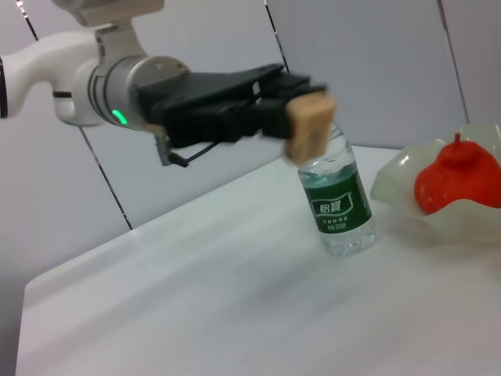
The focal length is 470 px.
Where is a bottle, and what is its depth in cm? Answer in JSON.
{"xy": [329, 178], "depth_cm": 46.7}
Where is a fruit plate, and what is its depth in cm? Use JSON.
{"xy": [465, 221], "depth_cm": 40.5}
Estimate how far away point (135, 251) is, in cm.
74.7
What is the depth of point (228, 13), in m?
0.874
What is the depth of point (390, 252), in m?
0.474
